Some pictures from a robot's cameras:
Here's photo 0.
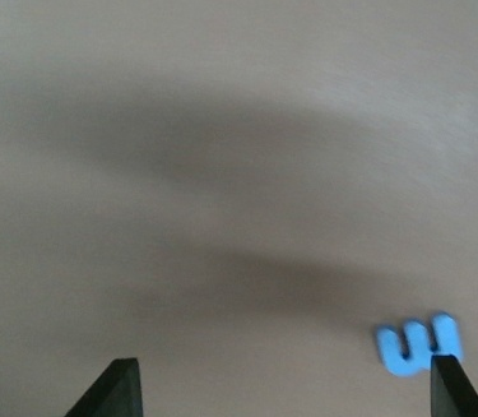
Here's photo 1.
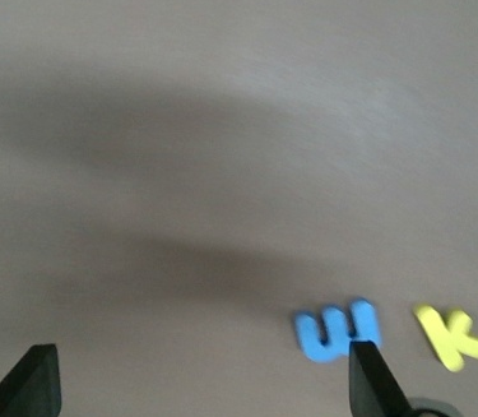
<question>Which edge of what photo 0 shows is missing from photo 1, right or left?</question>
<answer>Left.</answer>
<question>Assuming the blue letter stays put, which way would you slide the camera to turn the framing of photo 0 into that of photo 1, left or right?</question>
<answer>Right.</answer>
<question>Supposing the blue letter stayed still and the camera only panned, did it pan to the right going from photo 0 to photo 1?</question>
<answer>Yes.</answer>
